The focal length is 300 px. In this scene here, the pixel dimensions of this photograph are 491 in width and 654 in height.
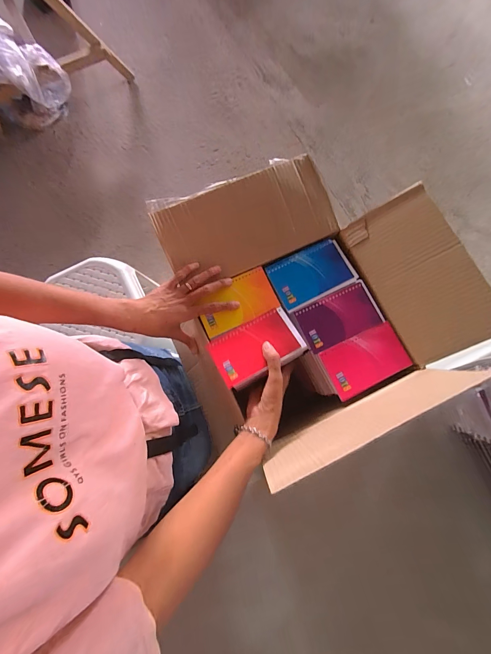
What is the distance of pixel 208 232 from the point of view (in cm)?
66.1

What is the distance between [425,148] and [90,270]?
5.167 feet

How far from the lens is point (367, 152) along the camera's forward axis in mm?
1472

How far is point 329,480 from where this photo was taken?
50.2cm

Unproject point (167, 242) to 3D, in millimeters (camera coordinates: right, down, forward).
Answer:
(-129, -140, 496)

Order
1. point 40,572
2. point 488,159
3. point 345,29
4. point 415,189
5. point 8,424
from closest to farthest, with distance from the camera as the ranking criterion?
point 40,572 < point 8,424 < point 415,189 < point 488,159 < point 345,29

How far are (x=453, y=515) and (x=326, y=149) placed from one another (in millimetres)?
1586

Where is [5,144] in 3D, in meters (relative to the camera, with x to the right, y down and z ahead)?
(-1.203, -0.916, 1.500)

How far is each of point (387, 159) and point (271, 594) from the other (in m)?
1.68

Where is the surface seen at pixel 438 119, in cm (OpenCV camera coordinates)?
(92.7, -99.6, 143.8)

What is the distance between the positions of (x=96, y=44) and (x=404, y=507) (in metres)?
1.98

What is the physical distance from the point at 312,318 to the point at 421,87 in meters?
1.67

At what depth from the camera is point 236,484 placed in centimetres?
37.2

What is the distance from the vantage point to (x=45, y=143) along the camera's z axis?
58.02 inches

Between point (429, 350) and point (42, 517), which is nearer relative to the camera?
point (42, 517)

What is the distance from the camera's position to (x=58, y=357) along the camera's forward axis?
0.845ft

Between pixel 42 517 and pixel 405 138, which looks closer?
pixel 42 517

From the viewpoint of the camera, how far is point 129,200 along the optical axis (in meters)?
1.48

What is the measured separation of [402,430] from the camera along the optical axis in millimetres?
508

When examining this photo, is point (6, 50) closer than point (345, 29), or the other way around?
point (6, 50)

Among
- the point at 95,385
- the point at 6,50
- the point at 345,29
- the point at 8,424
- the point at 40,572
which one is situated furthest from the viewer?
the point at 345,29

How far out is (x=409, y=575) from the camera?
44.3 centimetres

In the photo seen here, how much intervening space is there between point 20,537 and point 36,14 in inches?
90.04
